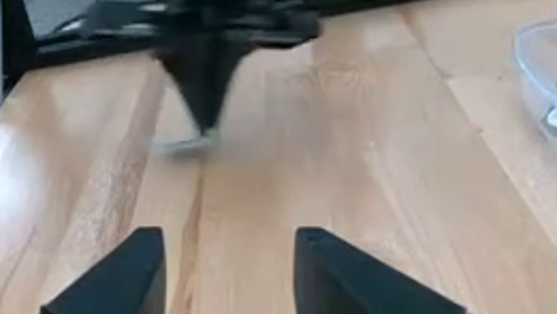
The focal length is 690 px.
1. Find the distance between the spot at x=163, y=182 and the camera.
approx. 48.8 cm
